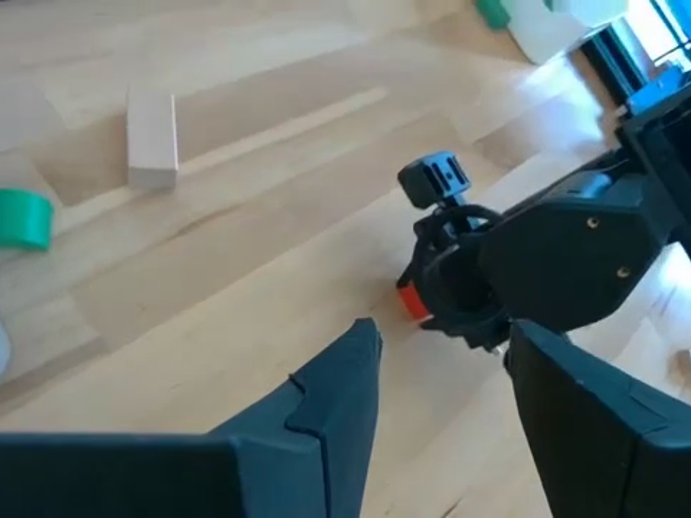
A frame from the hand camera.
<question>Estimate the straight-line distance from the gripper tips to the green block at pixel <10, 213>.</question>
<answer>0.277 m</answer>
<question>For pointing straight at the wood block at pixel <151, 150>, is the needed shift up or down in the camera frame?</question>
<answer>up</answer>
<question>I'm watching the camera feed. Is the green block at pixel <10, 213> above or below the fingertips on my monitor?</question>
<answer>above</answer>
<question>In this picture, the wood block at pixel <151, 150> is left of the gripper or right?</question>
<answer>left</answer>
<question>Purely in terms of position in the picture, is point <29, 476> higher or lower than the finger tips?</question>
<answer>lower</answer>
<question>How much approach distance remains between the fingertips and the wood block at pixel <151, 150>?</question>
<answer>0.210 m</answer>
